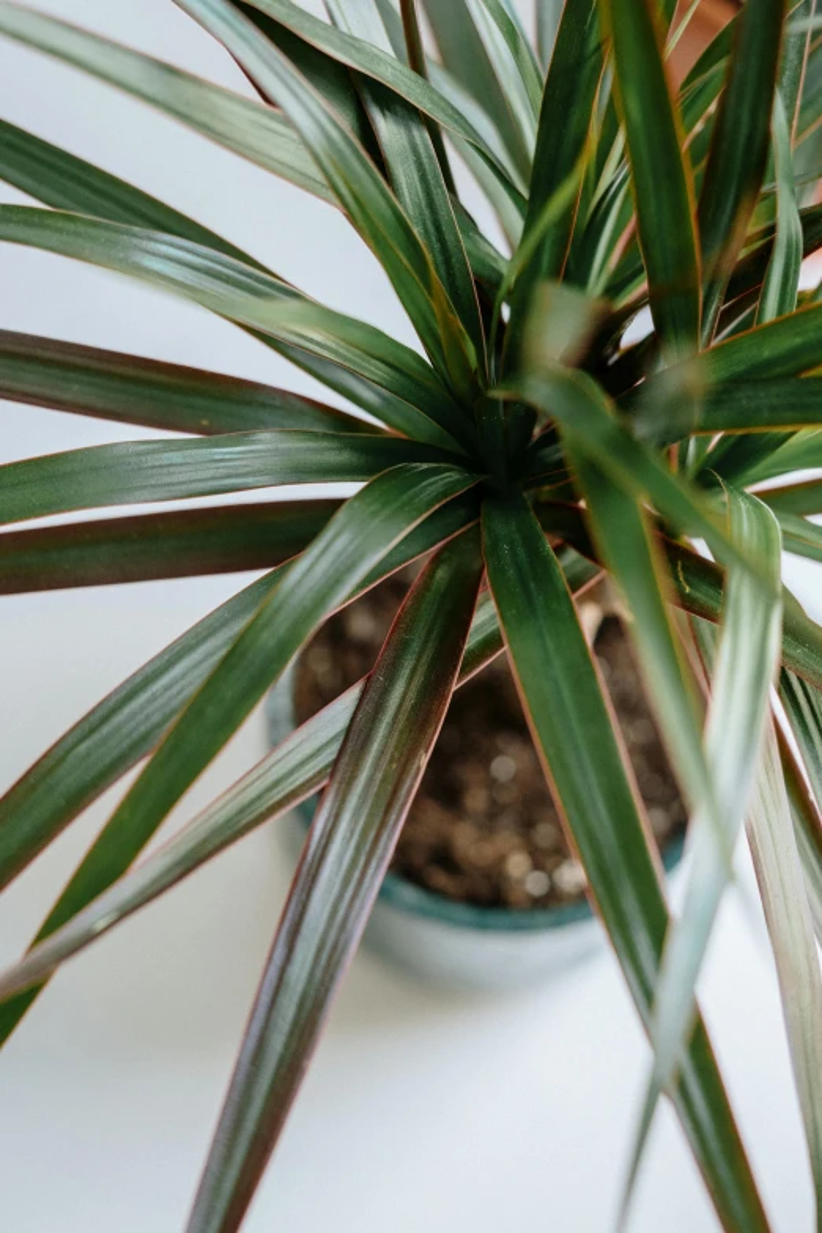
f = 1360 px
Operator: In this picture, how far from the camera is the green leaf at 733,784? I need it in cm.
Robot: Looks like 30.6 cm.
